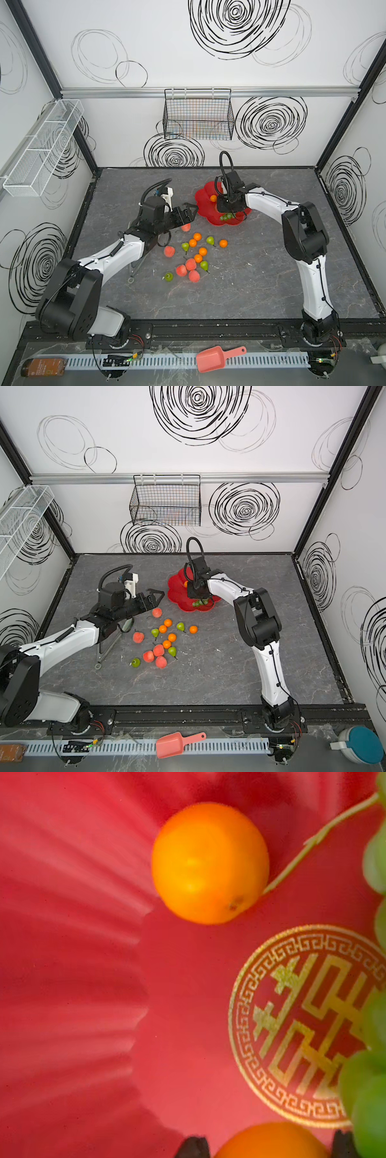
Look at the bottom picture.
Input: Compared with the point at x=173, y=978, is the point at x=340, y=803 closer to the camera? Return a boolean.
Output: true
Input: Please give distance of the point at x=332, y=1043 from the point at x=76, y=1004.
Output: 8.2 cm
Input: Any idea how far the point at x=24, y=819 is from the point at x=331, y=1044?
Output: I get 10.9 cm.
Input: How far is it from the point at x=282, y=1056 over to the point at x=340, y=803?
Output: Estimated: 7.7 cm.
Input: If I'm looking through this camera, how far away is the point at x=332, y=1043?
Output: 11.8 cm, roughly.
Input: The point at x=24, y=819 — depth?
Output: The point at x=24, y=819 sits about 11.8 cm away.
Input: Quick one: depth of the point at x=76, y=1004?
Output: It's about 13.5 cm away.
